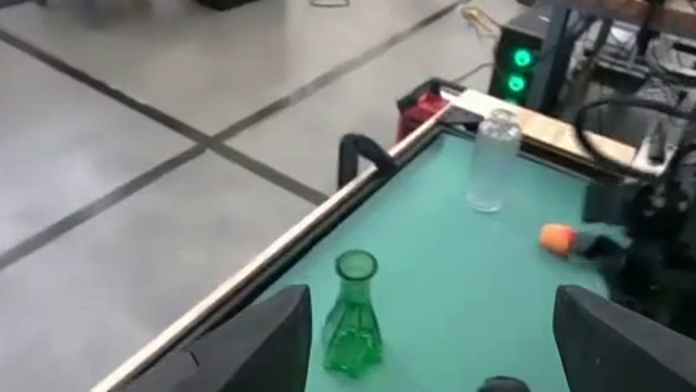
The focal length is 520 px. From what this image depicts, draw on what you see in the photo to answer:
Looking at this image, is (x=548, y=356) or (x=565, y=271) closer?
(x=548, y=356)

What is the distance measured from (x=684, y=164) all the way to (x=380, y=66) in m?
2.709

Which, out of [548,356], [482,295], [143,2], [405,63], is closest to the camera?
[548,356]

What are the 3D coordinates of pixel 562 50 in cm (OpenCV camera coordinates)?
(70.4, -47.7, 166.3)

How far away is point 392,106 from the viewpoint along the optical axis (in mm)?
2634

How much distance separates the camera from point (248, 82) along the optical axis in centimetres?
278.7

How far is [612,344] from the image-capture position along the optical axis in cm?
7.9

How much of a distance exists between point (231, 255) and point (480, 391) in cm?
144.0

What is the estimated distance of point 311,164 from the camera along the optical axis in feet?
7.329

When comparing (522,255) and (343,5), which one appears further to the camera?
(343,5)

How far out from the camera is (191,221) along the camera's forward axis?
193.8cm

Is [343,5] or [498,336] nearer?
[498,336]

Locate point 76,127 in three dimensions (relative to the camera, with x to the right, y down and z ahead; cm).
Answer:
(-119.8, -30.1, 241.0)

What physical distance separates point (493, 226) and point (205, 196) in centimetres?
157.1

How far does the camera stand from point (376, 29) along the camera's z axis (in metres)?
3.366

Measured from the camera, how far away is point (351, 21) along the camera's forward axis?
3.446 m

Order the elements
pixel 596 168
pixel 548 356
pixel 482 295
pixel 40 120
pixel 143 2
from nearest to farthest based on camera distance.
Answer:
pixel 548 356 < pixel 482 295 < pixel 596 168 < pixel 40 120 < pixel 143 2

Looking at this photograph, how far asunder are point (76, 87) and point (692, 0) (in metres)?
2.644

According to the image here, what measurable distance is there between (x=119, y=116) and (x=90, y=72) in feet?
1.598

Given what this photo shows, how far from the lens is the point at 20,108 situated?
2515 mm

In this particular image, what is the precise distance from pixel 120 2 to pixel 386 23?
1.739 m

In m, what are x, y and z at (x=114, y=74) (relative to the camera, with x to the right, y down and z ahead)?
(-1.193, -0.622, 2.796)

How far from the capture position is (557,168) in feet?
2.445
